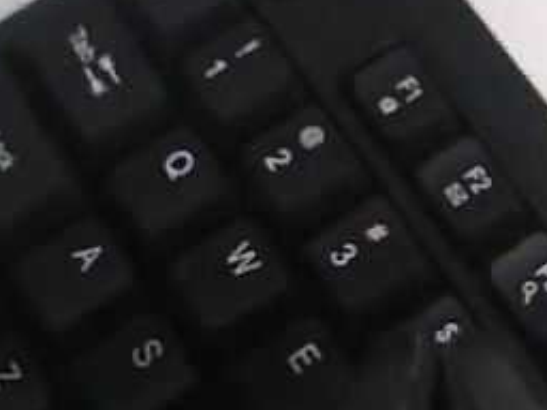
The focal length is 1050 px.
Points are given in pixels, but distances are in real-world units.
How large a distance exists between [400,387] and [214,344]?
6.4cm

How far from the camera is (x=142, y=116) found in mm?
172

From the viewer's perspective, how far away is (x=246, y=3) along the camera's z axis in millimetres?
177

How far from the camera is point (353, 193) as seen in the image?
6.43 inches

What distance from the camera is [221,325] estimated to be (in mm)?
161

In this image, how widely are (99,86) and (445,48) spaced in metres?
0.056

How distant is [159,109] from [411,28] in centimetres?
4.3

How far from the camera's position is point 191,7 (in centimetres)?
17.6

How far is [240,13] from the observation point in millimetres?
176

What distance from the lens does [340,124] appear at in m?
0.168

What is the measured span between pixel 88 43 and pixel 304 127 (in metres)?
0.039

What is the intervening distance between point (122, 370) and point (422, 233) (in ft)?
0.160

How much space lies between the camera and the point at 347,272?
0.159m

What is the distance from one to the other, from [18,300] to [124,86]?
37 mm

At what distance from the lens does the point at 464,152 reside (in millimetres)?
162

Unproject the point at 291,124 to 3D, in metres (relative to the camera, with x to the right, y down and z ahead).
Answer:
(0.003, -0.013, 0.167)

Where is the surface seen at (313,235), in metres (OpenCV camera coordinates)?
(0.006, 0.005, 0.163)

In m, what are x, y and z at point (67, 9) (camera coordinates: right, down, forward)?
(-0.034, -0.032, 0.180)
